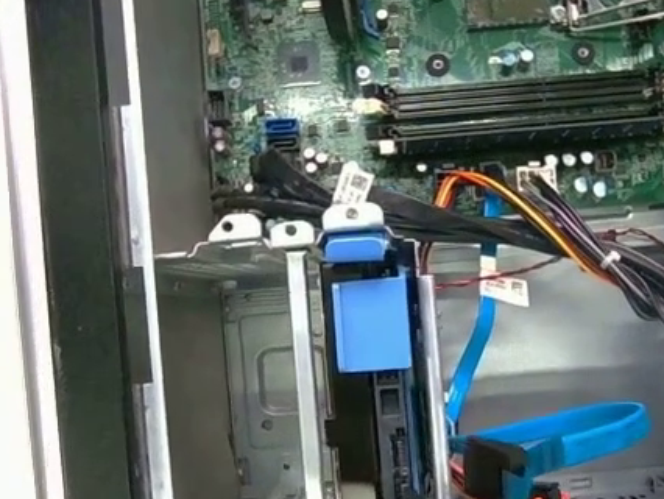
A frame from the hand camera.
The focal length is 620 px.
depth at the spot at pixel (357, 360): 176 millimeters
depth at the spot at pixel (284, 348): 331 millimeters
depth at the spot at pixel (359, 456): 179 millimeters
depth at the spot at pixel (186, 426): 245 millimeters
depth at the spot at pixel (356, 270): 181 millimeters
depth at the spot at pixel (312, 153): 316 millimeters
